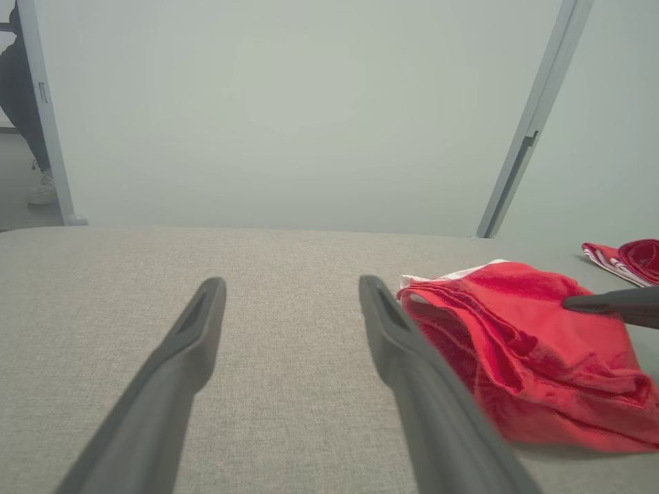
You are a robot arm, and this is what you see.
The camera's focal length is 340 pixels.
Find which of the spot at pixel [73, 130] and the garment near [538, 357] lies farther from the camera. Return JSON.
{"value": "spot at pixel [73, 130]"}
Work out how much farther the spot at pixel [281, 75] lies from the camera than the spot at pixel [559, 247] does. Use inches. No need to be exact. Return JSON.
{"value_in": 3}
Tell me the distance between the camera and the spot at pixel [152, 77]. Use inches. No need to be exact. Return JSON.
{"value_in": 23}
